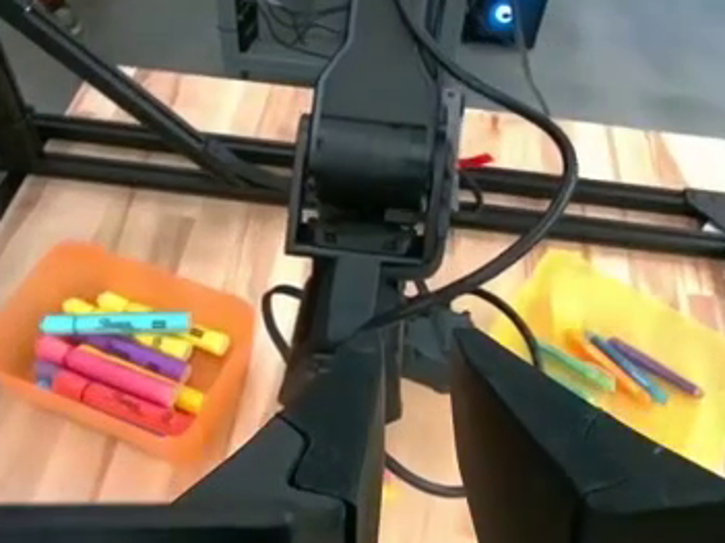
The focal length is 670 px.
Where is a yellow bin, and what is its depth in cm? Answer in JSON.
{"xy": [571, 298], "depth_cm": 63.5}
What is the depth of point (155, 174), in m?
0.682
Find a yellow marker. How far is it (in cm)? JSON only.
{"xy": [205, 337], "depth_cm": 56.3}
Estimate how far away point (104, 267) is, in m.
0.580
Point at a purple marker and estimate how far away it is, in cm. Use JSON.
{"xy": [641, 358], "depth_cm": 59.4}
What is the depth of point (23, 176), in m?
0.686
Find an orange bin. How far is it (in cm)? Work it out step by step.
Pixel: (81, 271)
Edges: (4, 305), (241, 392)
Apparent span = √((241 − 4)² + (392 − 305)²) = 252 px
Physical span ≈ 19.8 cm
Depth = focal length × physical span ÷ apparent span = 670 × 19.8 ÷ 252 = 52.6 cm
